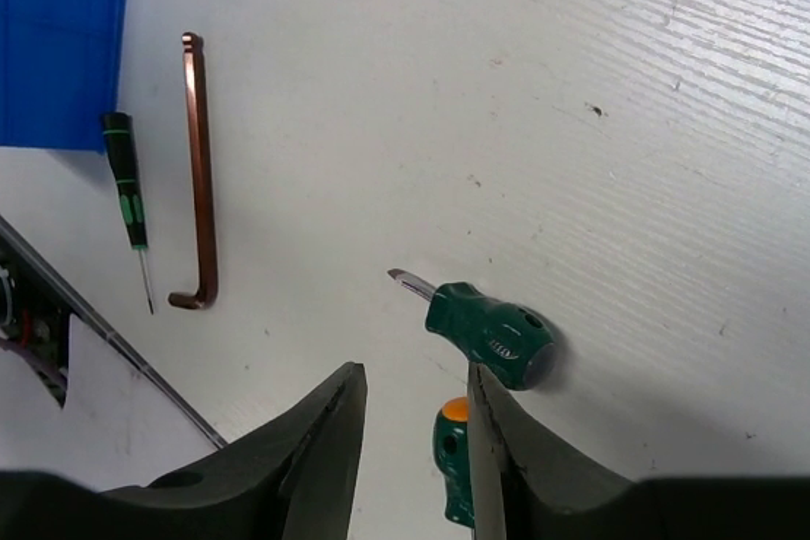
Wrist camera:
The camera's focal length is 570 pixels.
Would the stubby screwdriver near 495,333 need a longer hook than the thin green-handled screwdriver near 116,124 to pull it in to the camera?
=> no
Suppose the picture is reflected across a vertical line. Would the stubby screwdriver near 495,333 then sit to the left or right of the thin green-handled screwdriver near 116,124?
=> left
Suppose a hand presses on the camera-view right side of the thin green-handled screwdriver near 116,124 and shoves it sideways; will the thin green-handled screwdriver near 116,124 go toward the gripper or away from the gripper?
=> away from the gripper
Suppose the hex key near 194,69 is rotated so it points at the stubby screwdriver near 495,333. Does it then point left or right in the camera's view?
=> right
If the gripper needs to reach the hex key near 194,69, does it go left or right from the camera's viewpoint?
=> left
